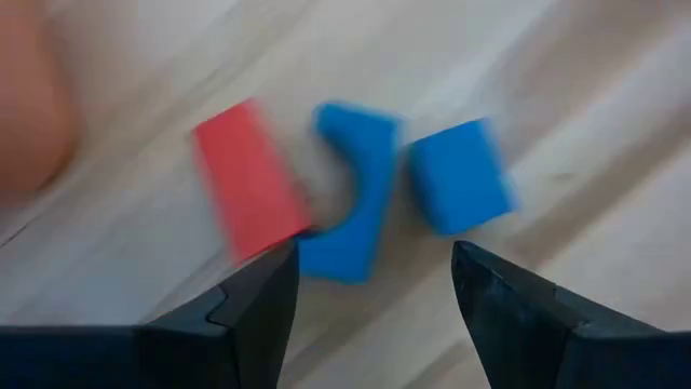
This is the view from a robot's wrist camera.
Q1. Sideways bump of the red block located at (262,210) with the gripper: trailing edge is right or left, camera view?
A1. Right

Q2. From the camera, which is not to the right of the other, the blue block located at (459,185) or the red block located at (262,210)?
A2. The red block

